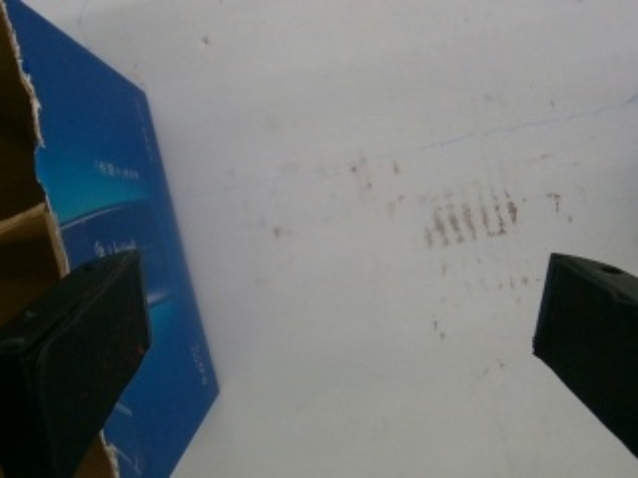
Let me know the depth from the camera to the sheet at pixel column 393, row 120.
Somewhere near 13.1 in.
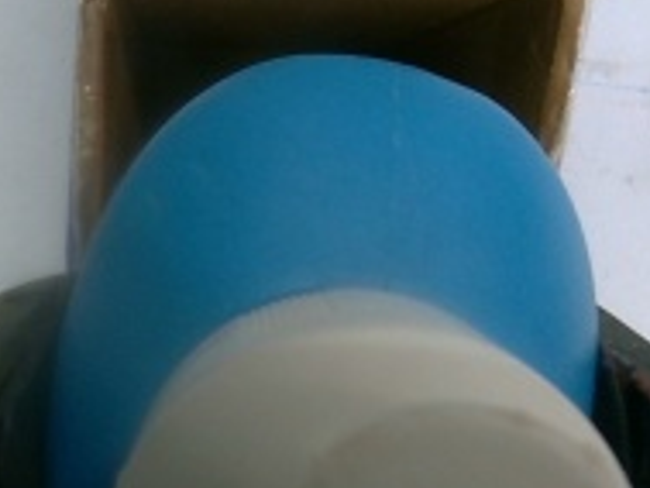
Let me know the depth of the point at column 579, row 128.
Somewhere near 13.4 in.
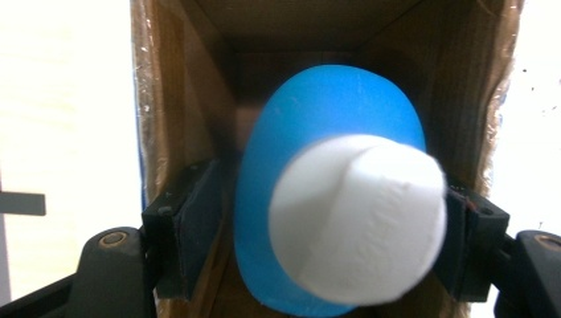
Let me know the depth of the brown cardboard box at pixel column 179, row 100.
Somewhere near 3.8 in.
